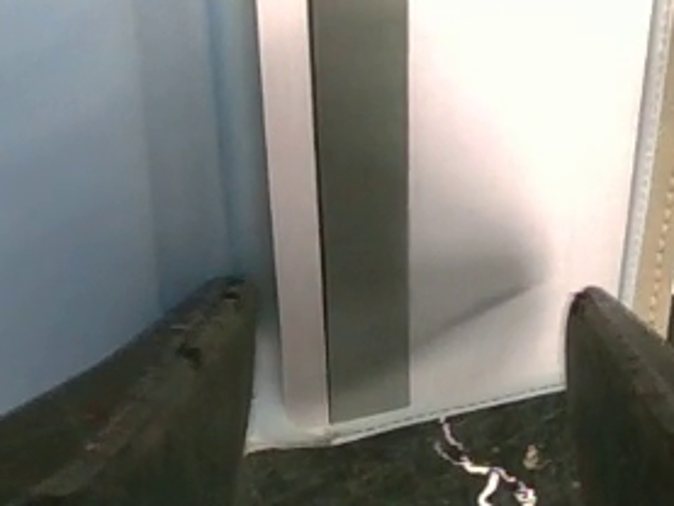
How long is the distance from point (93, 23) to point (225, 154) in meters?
0.024

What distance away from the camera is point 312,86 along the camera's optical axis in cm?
13.2

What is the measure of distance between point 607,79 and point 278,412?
70 millimetres

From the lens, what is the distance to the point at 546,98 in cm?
14.4

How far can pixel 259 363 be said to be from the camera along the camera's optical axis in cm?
15.6

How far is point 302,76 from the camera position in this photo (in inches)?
5.16

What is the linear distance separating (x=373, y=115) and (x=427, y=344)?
4.1 cm

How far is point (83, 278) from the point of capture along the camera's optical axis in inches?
5.48

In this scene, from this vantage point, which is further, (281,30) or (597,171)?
(597,171)

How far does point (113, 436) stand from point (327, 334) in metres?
0.065

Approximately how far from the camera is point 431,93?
0.137 metres

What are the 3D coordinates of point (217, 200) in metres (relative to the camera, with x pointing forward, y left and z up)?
(0.140, 0.015, 0.007)

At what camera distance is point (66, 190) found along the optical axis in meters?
0.133

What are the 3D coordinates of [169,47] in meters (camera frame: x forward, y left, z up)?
(0.128, 0.020, 0.025)

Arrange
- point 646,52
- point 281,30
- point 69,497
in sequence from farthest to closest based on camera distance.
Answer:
point 646,52 > point 281,30 > point 69,497

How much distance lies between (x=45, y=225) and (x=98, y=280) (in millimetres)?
11

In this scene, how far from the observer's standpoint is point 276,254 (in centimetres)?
14.5

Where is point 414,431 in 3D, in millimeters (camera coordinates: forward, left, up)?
(184, -14, -31)

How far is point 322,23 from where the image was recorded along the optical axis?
5.04 inches

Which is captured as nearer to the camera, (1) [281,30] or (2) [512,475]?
(1) [281,30]

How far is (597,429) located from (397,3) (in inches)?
2.22

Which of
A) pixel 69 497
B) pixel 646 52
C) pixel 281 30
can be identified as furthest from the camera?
pixel 646 52

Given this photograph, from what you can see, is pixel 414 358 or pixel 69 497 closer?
pixel 69 497
